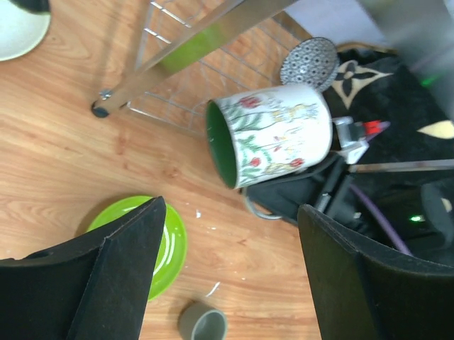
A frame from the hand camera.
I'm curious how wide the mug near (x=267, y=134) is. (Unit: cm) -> ~9.4 centimeters
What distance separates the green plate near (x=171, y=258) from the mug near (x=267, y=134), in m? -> ~0.261 meters
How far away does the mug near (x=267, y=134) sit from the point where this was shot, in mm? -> ~270 millimeters
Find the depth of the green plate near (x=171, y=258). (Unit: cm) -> ~42.3 centimeters
